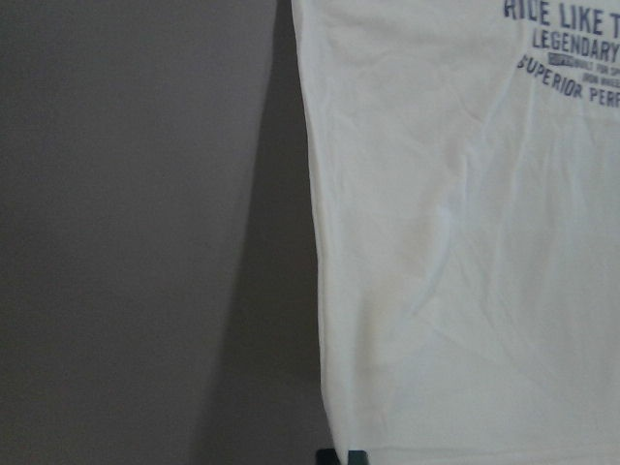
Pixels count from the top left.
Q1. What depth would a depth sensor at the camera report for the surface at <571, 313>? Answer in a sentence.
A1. Looking through the camera, the surface at <571, 313> is about 27.4 centimetres away.

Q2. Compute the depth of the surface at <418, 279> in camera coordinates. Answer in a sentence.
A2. The surface at <418, 279> sits 24.7 centimetres from the camera.

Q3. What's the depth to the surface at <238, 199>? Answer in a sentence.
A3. The surface at <238, 199> is at a depth of 23.6 centimetres.

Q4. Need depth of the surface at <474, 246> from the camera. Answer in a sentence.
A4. The distance between the camera and the surface at <474, 246> comes out to 26.4 centimetres.

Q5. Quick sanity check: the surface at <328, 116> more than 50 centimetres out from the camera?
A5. Nope.

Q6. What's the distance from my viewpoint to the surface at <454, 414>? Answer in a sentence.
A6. From the lens, the surface at <454, 414> is about 25.0 centimetres away.

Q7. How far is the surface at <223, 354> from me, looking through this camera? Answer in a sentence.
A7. The depth at the surface at <223, 354> is 22.6 centimetres.

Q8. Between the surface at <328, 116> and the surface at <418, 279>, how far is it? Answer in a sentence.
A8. The surface at <418, 279> and the surface at <328, 116> sit about 10.3 centimetres from each other.

